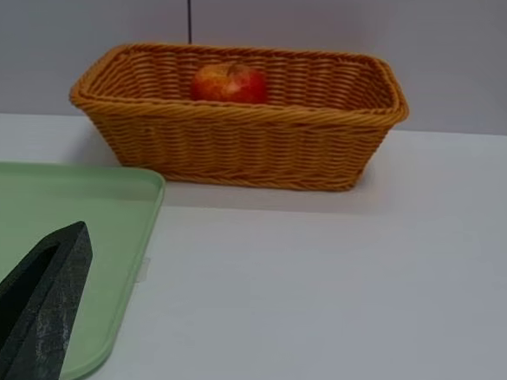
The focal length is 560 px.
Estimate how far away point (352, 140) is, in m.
0.475
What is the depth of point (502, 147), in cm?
62.6
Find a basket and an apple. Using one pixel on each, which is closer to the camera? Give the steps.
Basket: pixel (298, 141), depth ≈ 48.1 cm
Apple: pixel (225, 81), depth ≈ 54.1 cm
Comparison: 48.1 < 54.1
Closer to the camera: basket
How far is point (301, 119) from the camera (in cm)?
45.6
